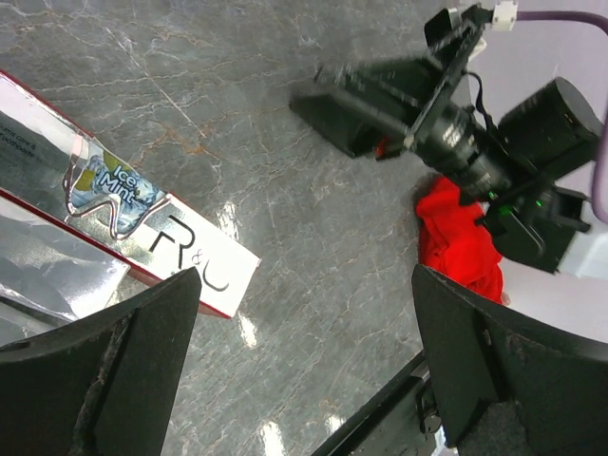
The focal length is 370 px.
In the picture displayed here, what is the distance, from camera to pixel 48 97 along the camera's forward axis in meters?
0.213

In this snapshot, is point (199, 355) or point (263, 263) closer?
point (199, 355)

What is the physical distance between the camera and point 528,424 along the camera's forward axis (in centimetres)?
7.1

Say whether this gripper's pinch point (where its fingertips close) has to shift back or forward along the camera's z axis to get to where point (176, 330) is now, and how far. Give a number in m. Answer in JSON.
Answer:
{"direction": "back", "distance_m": 0.025}

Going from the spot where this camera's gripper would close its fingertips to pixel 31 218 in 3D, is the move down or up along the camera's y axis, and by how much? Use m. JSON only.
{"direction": "up", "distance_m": 0.023}

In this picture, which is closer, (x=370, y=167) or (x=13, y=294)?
(x=13, y=294)

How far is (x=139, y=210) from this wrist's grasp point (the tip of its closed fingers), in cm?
11.6

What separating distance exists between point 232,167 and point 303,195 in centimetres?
8.5

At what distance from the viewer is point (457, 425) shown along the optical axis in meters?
0.105

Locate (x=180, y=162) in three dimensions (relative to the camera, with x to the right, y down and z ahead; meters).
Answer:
(-0.094, -0.049, 0.271)

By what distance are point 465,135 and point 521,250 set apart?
11.7 cm

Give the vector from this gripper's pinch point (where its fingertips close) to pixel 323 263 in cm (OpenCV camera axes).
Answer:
(1.6, 1.6, 23.2)

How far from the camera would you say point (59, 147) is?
18.2 cm

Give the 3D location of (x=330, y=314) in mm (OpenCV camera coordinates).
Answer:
(21, 88, 386)

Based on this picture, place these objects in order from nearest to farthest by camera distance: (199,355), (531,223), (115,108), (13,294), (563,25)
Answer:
(13,294) → (115,108) → (199,355) → (531,223) → (563,25)

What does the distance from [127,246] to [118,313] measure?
11.9 cm

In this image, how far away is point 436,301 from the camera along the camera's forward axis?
120mm

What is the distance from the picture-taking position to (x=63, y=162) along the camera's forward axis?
0.600 feet

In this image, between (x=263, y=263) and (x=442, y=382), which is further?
(x=263, y=263)

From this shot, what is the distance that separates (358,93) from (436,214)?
0.298m

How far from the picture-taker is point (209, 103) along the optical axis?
291 millimetres

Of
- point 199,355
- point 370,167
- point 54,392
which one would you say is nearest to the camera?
point 54,392

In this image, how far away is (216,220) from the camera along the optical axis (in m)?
0.291

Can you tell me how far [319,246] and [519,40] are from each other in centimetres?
60.0

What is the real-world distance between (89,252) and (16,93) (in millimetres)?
80

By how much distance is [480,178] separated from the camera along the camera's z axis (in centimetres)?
33.4

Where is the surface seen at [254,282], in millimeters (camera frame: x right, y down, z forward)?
(-47, 45, 316)
